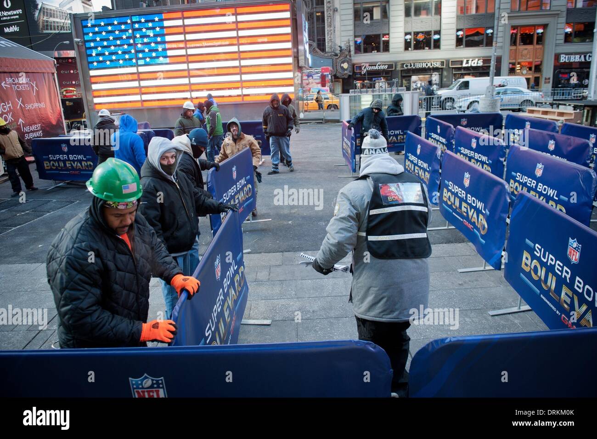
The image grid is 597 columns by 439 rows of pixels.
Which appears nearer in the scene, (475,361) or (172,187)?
(475,361)

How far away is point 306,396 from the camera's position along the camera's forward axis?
219 centimetres

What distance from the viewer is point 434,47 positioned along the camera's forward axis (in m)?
40.3

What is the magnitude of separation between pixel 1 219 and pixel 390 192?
31.1ft

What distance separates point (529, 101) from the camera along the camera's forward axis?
26.5m

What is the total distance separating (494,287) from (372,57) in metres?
40.1

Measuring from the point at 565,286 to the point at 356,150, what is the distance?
794 centimetres

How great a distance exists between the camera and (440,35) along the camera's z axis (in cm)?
3994

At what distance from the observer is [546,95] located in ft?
101

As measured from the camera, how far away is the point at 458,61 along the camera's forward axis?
39.8 meters

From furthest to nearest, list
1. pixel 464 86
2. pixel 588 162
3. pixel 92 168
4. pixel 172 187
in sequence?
pixel 464 86, pixel 92 168, pixel 588 162, pixel 172 187

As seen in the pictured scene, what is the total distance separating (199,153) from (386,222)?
3.58m

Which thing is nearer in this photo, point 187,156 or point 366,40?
point 187,156

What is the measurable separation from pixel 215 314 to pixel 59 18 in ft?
132

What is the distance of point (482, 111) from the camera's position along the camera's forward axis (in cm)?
1992

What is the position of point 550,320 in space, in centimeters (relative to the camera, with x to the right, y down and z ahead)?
(236, 94, 386)

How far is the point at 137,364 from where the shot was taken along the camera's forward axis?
211 cm

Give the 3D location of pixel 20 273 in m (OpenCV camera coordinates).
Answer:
(-4.26, 0.83, 6.30)

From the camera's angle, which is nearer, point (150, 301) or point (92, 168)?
point (150, 301)

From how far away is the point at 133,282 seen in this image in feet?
8.75

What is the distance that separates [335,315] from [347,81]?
4095cm

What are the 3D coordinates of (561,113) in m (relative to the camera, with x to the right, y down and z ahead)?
(8.22, -3.32, 12.88)

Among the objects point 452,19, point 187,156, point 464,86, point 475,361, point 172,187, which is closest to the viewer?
point 475,361
